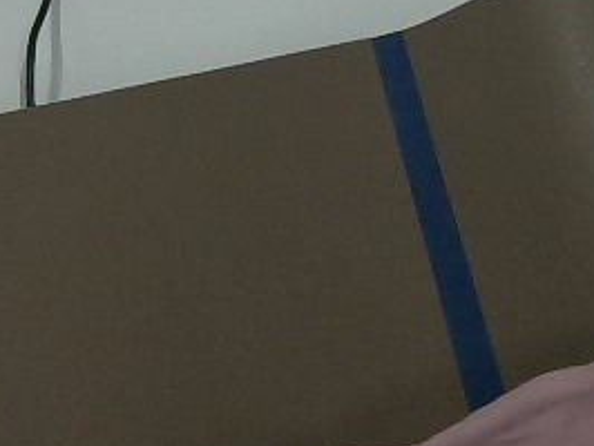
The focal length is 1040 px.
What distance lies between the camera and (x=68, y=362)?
290mm

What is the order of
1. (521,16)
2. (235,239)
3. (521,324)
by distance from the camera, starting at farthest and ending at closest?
(521,16) > (235,239) > (521,324)

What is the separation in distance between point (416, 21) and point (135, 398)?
24.6cm

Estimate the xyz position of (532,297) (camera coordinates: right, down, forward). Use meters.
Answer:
(0.064, 0.020, 0.279)

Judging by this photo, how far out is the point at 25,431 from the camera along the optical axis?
282 millimetres

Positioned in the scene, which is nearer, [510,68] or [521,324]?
[521,324]

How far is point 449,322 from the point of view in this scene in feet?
0.917

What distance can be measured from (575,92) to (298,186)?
0.088m

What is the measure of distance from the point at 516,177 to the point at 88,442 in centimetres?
13.9

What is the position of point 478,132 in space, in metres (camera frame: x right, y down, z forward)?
(0.054, -0.027, 0.306)

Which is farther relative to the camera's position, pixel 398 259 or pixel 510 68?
pixel 510 68

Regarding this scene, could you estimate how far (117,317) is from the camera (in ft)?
0.966

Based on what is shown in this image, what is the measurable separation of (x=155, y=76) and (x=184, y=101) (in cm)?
14.4

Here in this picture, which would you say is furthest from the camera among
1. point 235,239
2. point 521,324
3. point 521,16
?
point 521,16

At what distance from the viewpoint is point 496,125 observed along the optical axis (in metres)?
0.306

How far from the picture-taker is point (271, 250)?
297mm

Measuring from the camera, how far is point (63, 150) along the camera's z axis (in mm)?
324

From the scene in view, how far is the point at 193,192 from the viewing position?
1.018 feet

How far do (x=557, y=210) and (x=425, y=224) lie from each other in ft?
0.122

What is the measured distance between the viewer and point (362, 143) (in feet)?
1.018

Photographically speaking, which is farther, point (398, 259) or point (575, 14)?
point (575, 14)

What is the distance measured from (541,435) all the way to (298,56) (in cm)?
14.0

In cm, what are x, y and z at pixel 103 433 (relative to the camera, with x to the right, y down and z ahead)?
(-5.1, 5.5, 27.9)
